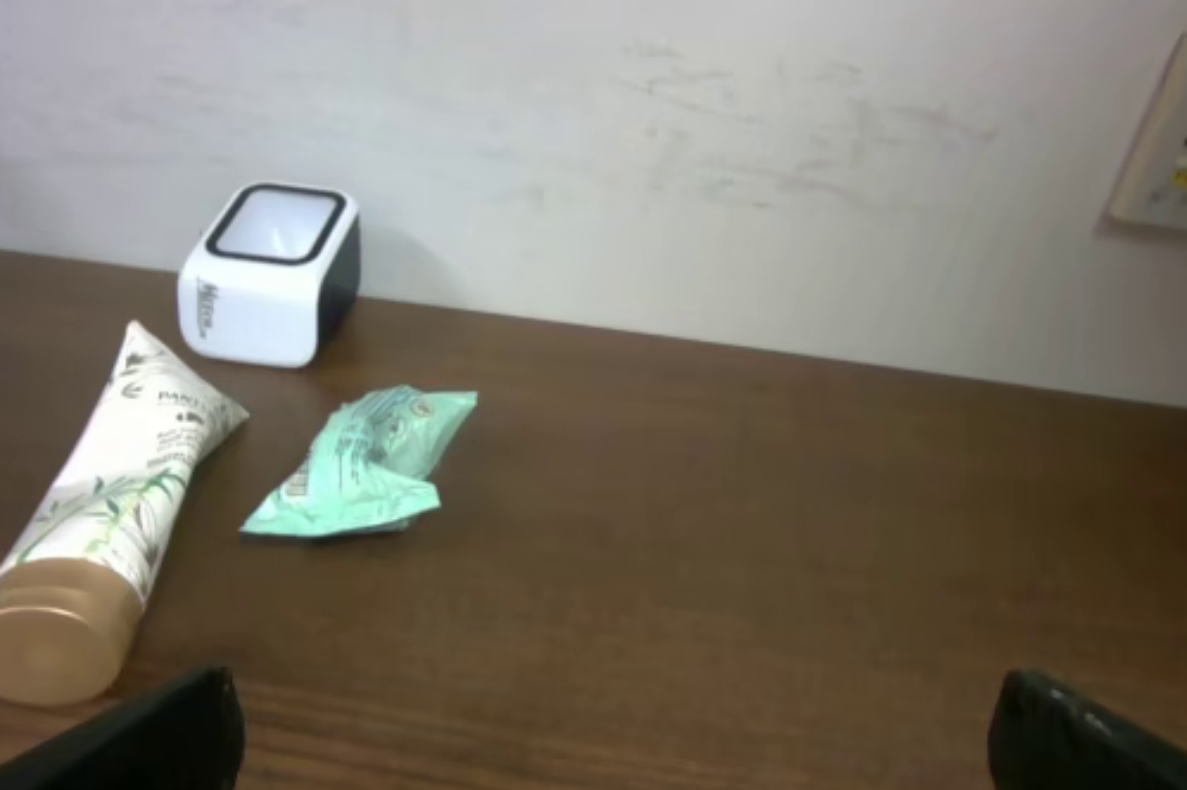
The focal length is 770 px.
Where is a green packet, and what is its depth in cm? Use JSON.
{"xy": [359, 489], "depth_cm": 35.0}
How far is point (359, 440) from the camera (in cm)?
36.8
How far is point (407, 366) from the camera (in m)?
0.528
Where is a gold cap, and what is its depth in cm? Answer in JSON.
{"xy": [53, 625], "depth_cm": 26.4}
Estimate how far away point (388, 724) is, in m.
0.284
